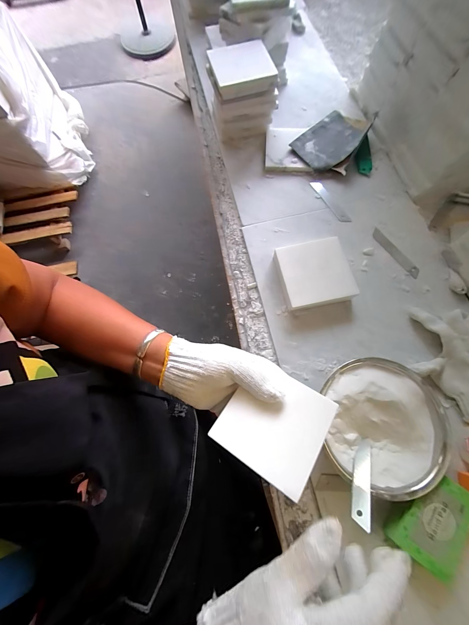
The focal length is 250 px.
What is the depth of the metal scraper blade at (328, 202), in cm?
44.7
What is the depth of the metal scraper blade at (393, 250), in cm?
40.8
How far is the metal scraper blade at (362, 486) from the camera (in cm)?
27.5
